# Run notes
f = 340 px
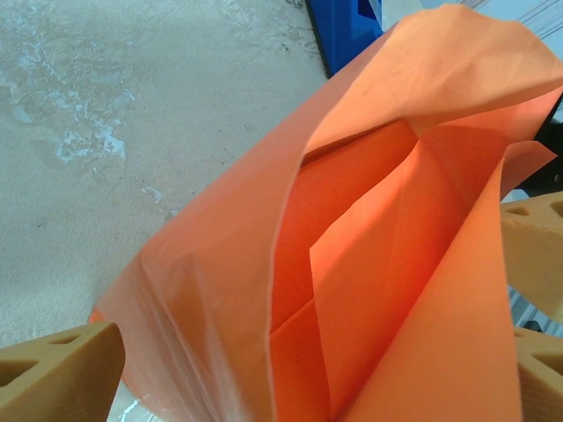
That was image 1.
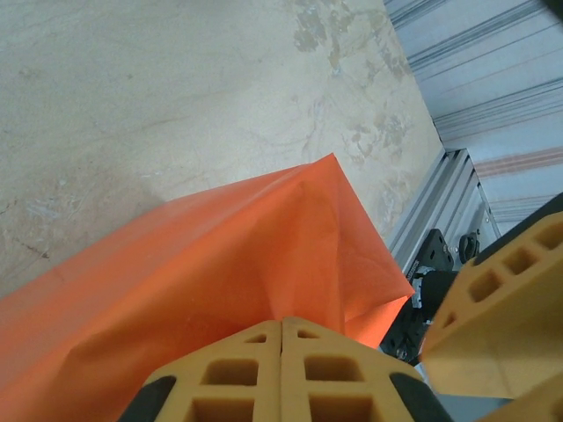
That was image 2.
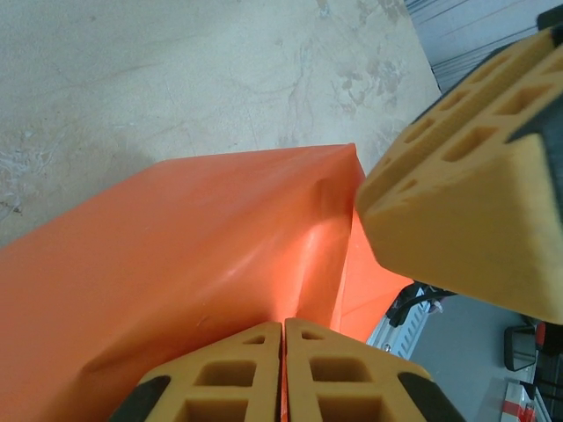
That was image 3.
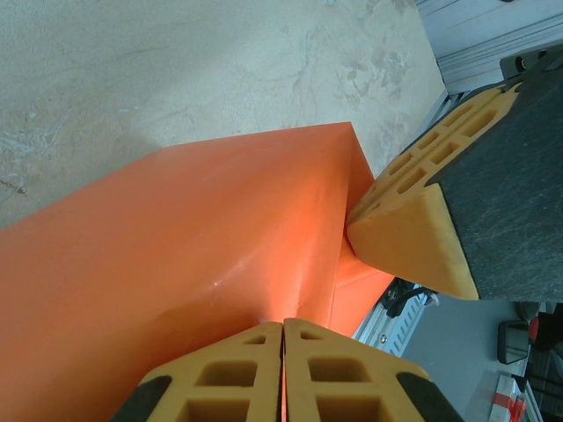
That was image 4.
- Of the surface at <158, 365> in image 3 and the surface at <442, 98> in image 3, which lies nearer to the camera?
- The surface at <158, 365> in image 3 and the surface at <442, 98> in image 3 differ in depth, and the closer of them is the surface at <158, 365> in image 3.
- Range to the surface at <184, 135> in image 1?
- Measured from the camera, the surface at <184, 135> in image 1 is 27.0 centimetres away.
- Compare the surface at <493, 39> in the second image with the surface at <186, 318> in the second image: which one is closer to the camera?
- Looking at the surface at <493, 39> in the second image and the surface at <186, 318> in the second image, what sits nearer the lens is the surface at <186, 318> in the second image.
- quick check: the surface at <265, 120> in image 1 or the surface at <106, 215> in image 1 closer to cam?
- For the surface at <265, 120> in image 1 versus the surface at <106, 215> in image 1, closer to the camera is the surface at <106, 215> in image 1.
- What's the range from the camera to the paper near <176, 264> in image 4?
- In camera coordinates, the paper near <176, 264> in image 4 has a depth of 7.9 centimetres.
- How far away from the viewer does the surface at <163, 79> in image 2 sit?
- As far as I can tell, the surface at <163, 79> in image 2 is 24.6 centimetres from the camera.
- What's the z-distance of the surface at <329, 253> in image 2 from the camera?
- The surface at <329, 253> in image 2 sits 11.0 centimetres from the camera.
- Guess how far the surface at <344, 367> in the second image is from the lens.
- As far as I can tell, the surface at <344, 367> in the second image is 7.2 centimetres from the camera.
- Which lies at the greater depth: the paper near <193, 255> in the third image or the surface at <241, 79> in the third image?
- Of the paper near <193, 255> in the third image and the surface at <241, 79> in the third image, the one with the larger depth is the surface at <241, 79> in the third image.
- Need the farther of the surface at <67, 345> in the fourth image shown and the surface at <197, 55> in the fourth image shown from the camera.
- As for the surface at <67, 345> in the fourth image shown and the surface at <197, 55> in the fourth image shown, the farther away is the surface at <197, 55> in the fourth image shown.
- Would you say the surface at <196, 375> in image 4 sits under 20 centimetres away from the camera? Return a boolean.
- true
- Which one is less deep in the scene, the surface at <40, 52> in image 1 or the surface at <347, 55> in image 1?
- Of the surface at <40, 52> in image 1 and the surface at <347, 55> in image 1, the shallower in depth is the surface at <40, 52> in image 1.
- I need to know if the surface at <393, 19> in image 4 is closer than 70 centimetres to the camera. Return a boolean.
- true
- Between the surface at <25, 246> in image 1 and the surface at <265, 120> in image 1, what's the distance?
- The surface at <25, 246> in image 1 and the surface at <265, 120> in image 1 are 21.1 centimetres apart.
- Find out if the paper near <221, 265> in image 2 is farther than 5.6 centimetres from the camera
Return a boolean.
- true
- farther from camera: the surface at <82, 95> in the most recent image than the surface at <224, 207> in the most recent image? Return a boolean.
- true
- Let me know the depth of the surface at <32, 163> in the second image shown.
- The depth of the surface at <32, 163> in the second image shown is 18.9 centimetres.
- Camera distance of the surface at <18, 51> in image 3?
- The depth of the surface at <18, 51> in image 3 is 18.7 centimetres.
